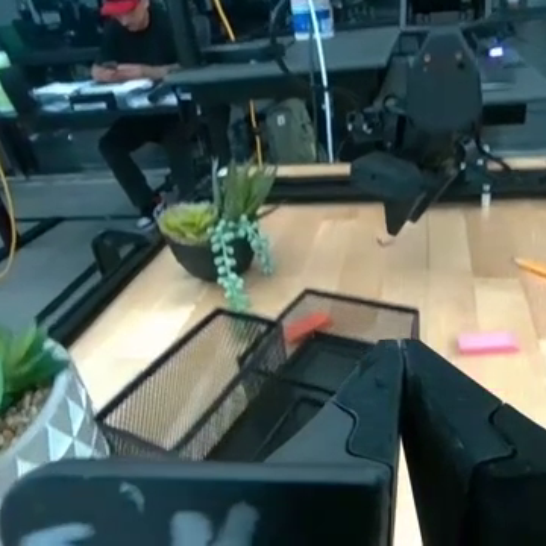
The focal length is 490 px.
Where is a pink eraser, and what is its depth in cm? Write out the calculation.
Location: (486, 342)
Opposite edges: (458, 343), (516, 343)
Size in the image = 516 - 458 = 58 px
True size ≈ 4.7 cm
Depth = focal length * true size / size in the image = 490 * 4.7 / 58 = 39.7 cm
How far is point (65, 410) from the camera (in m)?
0.220
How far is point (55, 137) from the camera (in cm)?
351.0
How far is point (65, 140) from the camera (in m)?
3.513
